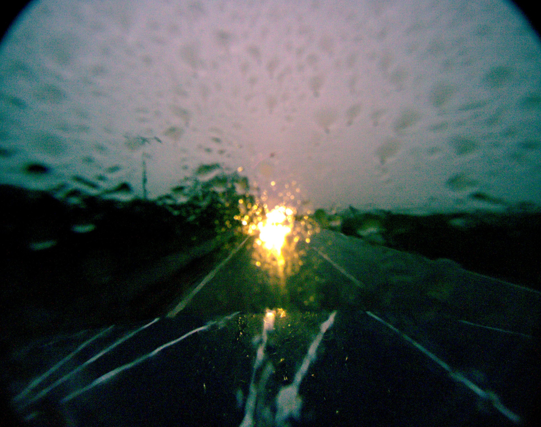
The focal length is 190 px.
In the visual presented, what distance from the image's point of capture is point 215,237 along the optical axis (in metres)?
16.6

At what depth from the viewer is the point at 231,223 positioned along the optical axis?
34459 mm

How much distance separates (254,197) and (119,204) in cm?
4925

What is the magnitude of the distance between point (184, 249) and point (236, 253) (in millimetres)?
4508

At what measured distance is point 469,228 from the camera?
29.0 metres

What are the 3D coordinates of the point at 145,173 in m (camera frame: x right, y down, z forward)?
(-19.36, -6.49, 29.16)

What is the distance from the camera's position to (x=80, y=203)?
33.7ft

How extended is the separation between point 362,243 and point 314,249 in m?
3.88

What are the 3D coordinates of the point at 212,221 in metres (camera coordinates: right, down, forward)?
(-7.34, 0.75, 23.59)

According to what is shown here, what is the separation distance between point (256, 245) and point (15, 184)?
18.7 metres

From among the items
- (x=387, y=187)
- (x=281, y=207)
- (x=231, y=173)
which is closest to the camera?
(x=387, y=187)

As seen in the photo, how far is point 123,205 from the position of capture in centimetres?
1336

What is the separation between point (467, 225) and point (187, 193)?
4933cm

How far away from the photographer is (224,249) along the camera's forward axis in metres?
10.1

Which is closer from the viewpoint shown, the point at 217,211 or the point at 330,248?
the point at 330,248

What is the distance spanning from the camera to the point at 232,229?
77.6 ft

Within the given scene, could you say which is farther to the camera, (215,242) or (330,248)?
(215,242)

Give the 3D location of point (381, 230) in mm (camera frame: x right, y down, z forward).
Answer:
(15867, 2156, 27509)

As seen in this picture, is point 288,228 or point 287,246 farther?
point 288,228

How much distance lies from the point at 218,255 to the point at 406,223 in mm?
50710

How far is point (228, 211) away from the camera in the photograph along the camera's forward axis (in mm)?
36038

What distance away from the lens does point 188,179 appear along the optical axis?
2967 cm

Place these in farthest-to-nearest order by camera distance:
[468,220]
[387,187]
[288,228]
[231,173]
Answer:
1. [468,220]
2. [231,173]
3. [288,228]
4. [387,187]
